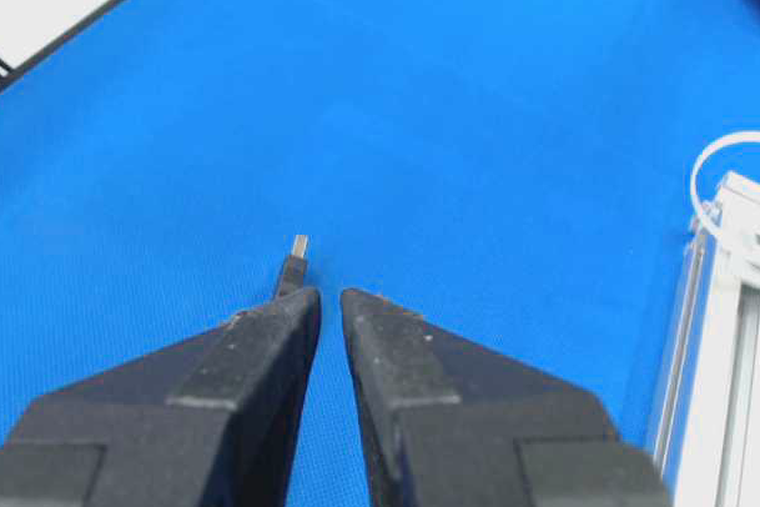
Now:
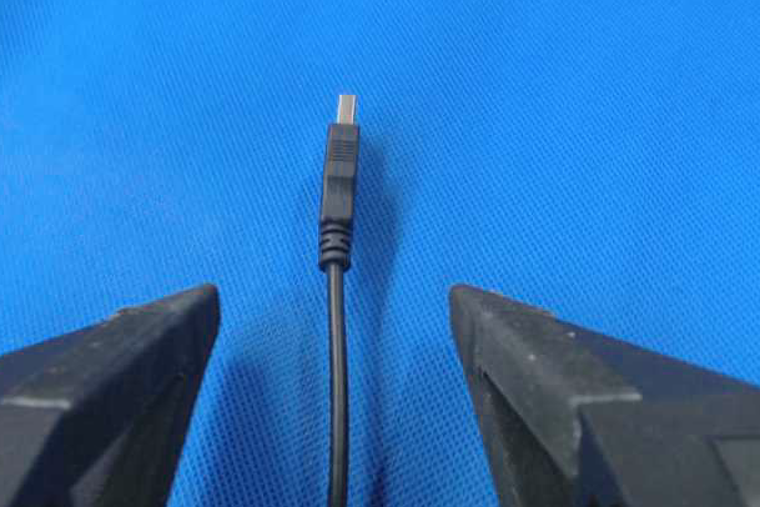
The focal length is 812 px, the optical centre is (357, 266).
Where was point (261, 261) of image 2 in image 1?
hidden
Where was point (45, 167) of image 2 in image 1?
[66, 235]
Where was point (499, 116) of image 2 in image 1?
[403, 276]
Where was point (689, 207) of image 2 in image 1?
hidden
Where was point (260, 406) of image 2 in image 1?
hidden
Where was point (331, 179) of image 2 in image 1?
[282, 292]
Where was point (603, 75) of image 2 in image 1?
[479, 263]
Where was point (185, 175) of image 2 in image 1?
[171, 265]
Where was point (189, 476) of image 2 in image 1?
hidden
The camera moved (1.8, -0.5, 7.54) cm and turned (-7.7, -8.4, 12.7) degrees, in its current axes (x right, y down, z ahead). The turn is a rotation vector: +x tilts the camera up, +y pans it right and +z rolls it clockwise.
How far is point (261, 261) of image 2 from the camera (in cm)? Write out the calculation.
Same point in image 1: hidden, so can't triangulate
Depth ~ 18.8 cm
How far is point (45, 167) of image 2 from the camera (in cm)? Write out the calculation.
Same point in image 1: (66, 235)
Lens distortion: small
Without the rotation = (66, 235) rotated by (7.7, 8.4, -12.7) degrees = (180, 179)
Parallax in x = 180 - 45 = 135 px
Pixels from centre = 180 - 357 = -177 px
Depth = (focal length * move right - pixels from centre * move ahead) / parallax = (812 * 1.8 - (-177) * 7.54) / 135 = (1461.6 - (-1334.58)) / 135 = 2796.18 / 135 = 20.7 cm
